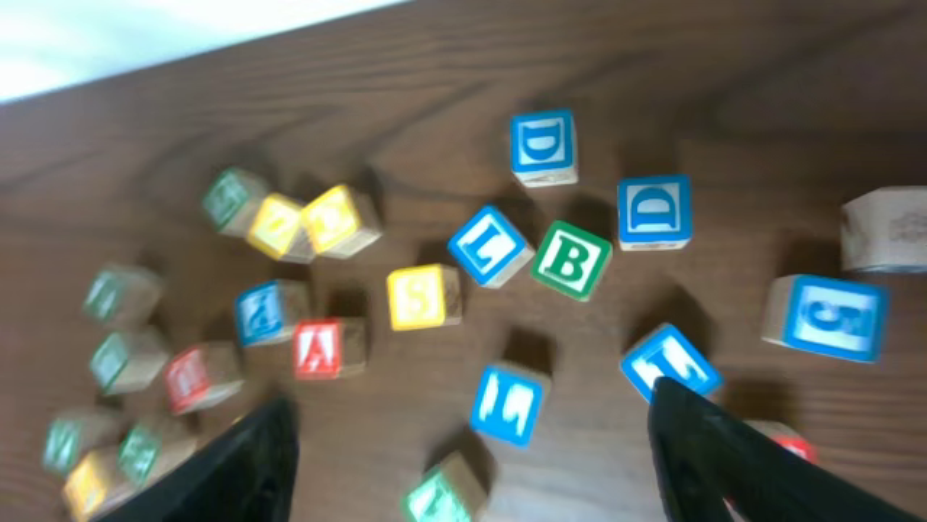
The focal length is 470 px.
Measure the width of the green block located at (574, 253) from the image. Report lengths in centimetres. Approximately 3.1 cm
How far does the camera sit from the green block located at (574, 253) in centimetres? Approximately 22.1 cm
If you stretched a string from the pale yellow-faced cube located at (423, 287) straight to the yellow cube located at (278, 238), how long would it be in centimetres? Approximately 10.0 cm
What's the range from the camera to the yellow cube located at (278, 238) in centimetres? Approximately 28.1 cm
